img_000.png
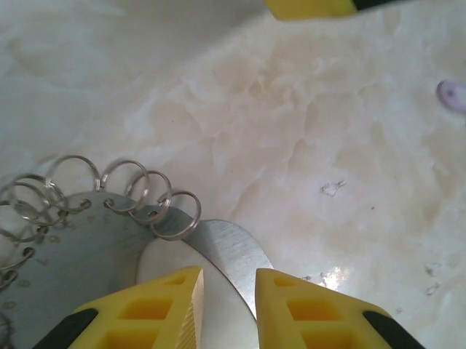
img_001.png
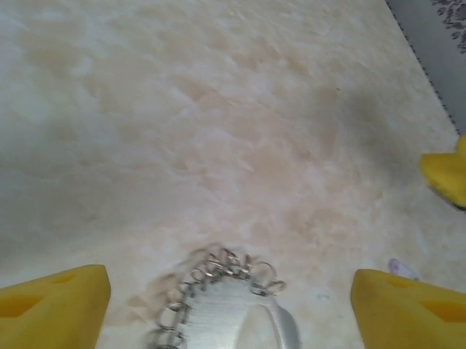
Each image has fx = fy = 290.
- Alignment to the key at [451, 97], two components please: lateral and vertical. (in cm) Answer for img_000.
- 14.9 centimeters to the right, 3.7 centimeters up
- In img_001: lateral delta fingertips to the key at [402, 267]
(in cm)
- 20.7 centimeters to the right
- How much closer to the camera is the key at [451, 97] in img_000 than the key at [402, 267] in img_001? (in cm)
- 14.9 centimeters
